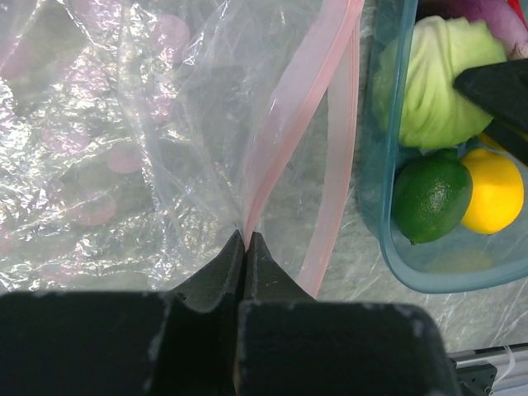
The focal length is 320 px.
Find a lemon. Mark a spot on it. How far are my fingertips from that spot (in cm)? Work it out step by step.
Where the fingertips would meet: at (249, 238), depth ≈ 14.9 cm
Lemon: at (497, 197), depth ≈ 30.5 cm
Ahead = object depth − fingertip depth = 30.5 − 14.9 = 15.6 cm
Right of the fingertips ≈ 23.0 cm
Down from the fingertips ≈ -2.0 cm
Total distance = √(ahead² + right² + down²) = √(15.6² + 23.0² + (-2.0)²) = 27.9 cm
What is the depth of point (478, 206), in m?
0.312
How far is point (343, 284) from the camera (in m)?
0.343
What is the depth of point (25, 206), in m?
0.225
